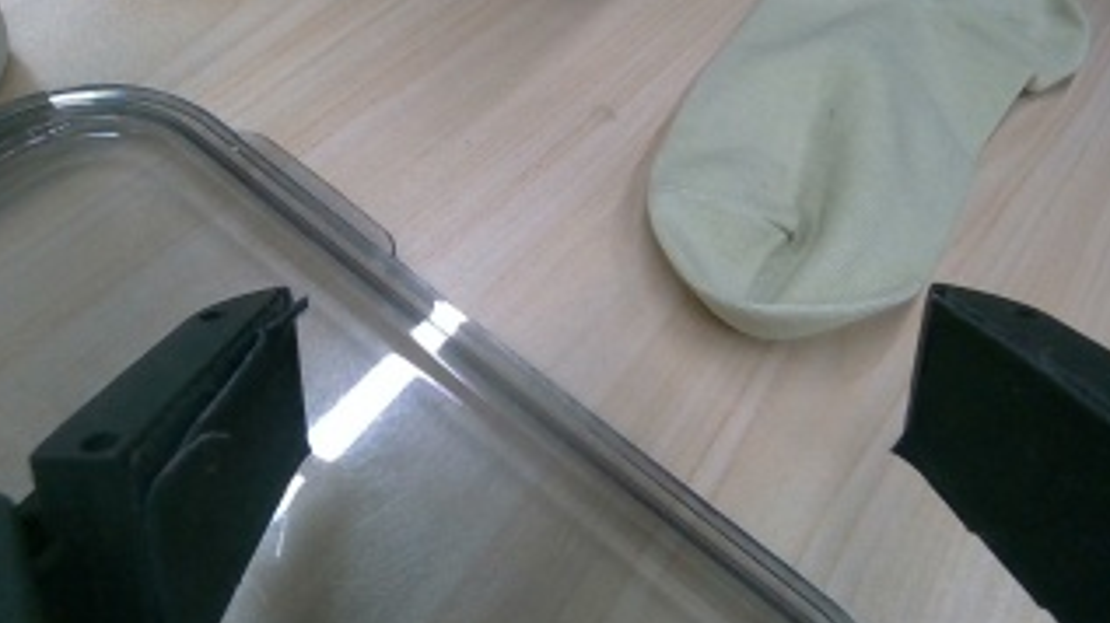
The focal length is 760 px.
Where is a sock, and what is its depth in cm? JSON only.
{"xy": [912, 22], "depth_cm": 22.9}
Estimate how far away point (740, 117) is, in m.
0.192
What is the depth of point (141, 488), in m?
0.060
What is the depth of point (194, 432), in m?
0.068
